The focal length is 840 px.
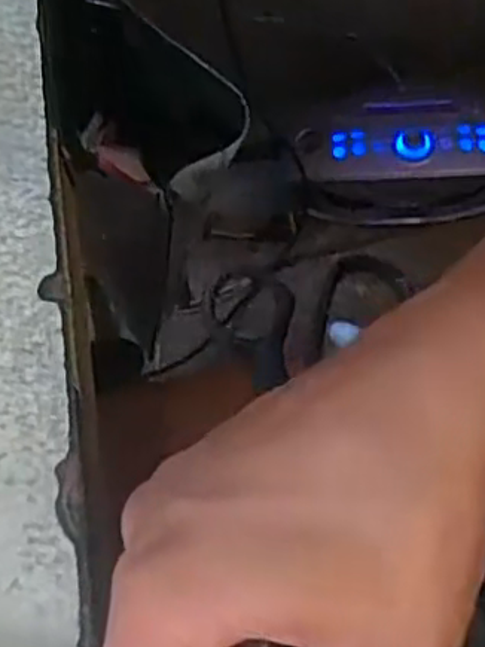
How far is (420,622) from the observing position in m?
0.188

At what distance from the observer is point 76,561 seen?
10.61 inches

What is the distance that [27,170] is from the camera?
0.339m

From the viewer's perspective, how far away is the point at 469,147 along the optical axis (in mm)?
1058

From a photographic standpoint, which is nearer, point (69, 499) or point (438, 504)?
point (438, 504)

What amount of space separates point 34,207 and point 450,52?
0.910m

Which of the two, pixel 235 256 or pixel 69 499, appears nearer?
pixel 69 499

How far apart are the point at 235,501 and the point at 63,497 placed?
103 millimetres

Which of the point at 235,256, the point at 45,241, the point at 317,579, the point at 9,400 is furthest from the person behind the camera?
the point at 235,256

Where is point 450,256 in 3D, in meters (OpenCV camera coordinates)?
(0.281, -0.092, 1.151)

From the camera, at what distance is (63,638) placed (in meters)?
0.257

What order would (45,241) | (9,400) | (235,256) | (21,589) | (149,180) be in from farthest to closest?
1. (235,256)
2. (149,180)
3. (45,241)
4. (9,400)
5. (21,589)

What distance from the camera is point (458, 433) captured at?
19.6 centimetres

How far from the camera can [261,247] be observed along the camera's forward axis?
1175 millimetres

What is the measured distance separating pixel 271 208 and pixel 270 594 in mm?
969

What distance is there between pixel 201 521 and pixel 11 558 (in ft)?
0.333

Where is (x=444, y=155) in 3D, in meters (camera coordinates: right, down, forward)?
(0.252, -0.211, 1.055)

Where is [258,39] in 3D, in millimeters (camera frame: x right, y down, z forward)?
(20, -360, 1046)

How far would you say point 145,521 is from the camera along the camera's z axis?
20.9 cm

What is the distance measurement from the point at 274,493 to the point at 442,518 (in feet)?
0.122

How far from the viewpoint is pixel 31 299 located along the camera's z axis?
311mm

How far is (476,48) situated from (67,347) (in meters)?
0.962

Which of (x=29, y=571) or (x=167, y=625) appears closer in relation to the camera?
(x=167, y=625)
